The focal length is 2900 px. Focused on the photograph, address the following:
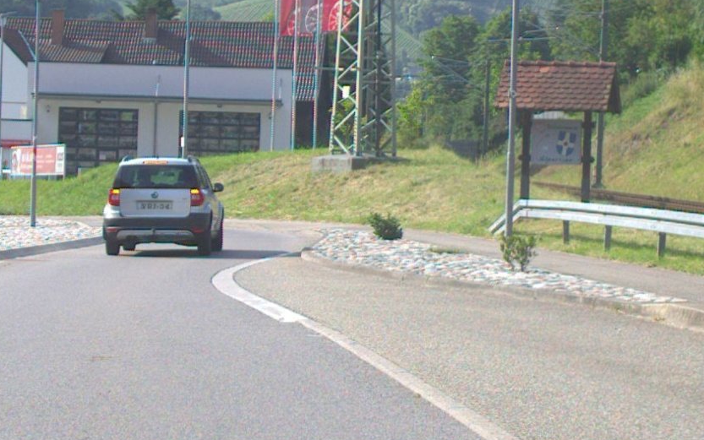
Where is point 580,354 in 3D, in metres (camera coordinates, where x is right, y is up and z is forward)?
(1.70, -0.99, 21.71)

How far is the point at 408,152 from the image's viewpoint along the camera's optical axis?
75.7 metres

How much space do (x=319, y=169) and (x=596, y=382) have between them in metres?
58.4

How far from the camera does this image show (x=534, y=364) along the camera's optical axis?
2058 centimetres

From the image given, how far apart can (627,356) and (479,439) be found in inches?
247

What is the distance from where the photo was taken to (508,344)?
2253 centimetres

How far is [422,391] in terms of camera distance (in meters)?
18.4

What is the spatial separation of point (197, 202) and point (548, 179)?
12624 millimetres

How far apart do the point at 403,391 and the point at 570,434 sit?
2922mm

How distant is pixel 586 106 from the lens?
190 feet

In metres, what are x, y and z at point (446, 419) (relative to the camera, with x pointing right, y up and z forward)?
(0.54, -1.14, 16.65)

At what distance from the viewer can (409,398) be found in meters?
17.9

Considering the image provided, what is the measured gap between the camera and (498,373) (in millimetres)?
19642

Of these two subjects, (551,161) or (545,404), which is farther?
(551,161)

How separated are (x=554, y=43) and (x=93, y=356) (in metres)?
37.3

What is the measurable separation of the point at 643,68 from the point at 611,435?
140ft

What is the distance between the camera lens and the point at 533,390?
1829 cm

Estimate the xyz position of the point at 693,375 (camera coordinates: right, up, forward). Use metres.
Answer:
(2.31, -1.05, 19.76)

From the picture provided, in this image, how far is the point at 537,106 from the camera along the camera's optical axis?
5192 centimetres
